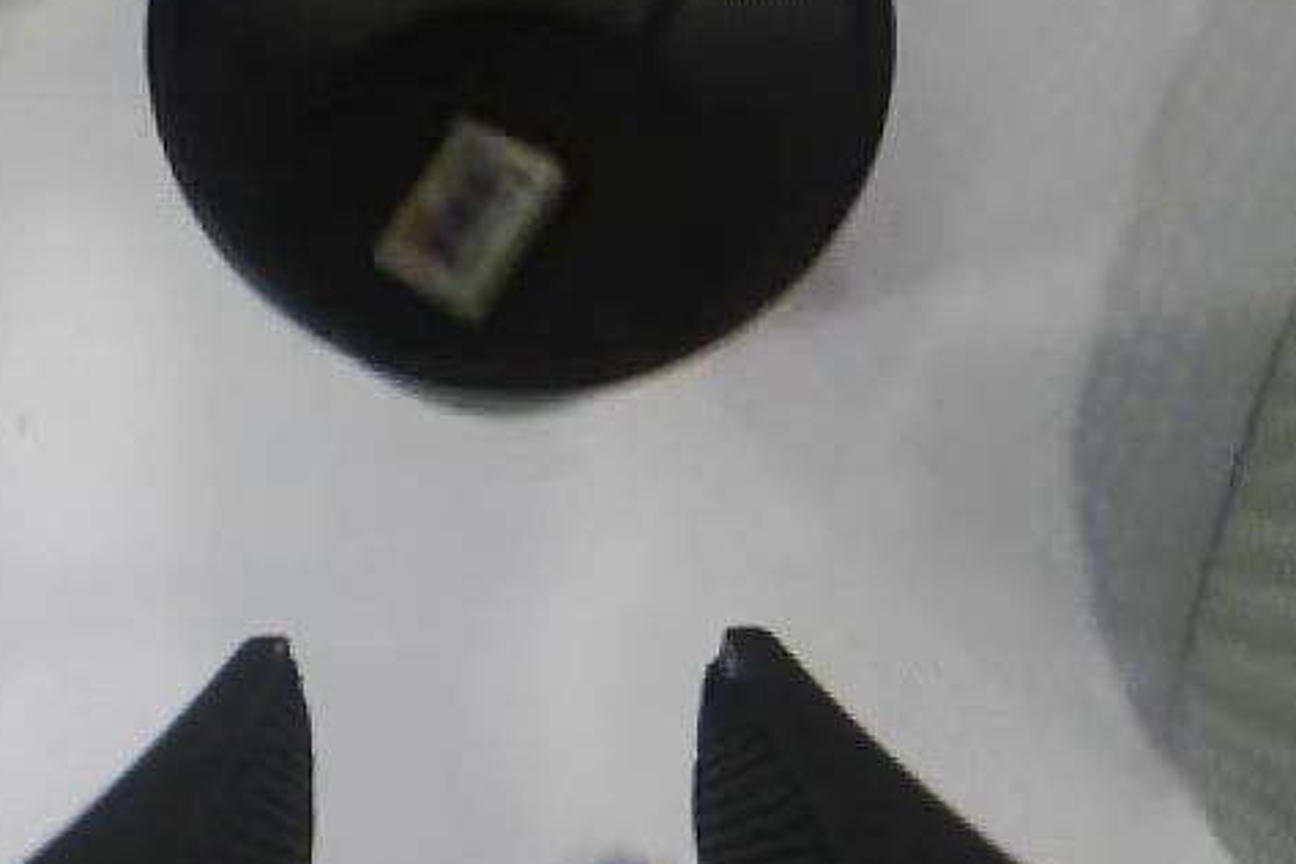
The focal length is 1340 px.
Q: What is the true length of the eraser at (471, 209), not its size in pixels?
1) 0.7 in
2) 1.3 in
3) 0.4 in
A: 2) 1.3 in
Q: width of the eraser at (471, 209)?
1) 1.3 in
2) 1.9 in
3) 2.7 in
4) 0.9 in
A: 4) 0.9 in
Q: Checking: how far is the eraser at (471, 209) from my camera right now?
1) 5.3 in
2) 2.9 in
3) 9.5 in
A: 3) 9.5 in
